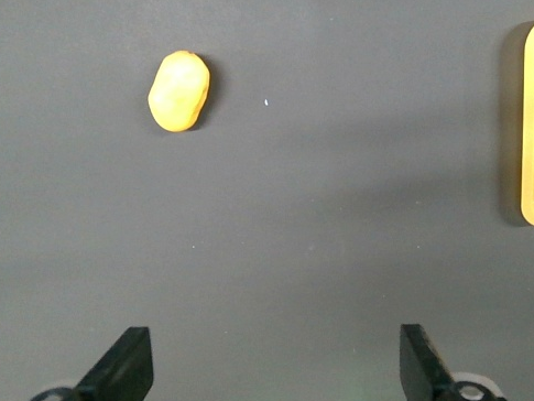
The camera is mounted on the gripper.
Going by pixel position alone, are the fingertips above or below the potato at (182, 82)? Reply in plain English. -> The fingertips appear below the potato at (182, 82) in the image.
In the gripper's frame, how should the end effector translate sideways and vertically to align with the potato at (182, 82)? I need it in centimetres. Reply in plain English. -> To center the potato at (182, 82) on the tool axis, the gripper moves 12.2 cm left and 15.4 cm up.
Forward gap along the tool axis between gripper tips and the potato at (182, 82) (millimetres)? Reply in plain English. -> Projected onto the approach axis, the distance from the fingertips to the potato at (182, 82) comes to 311 mm.
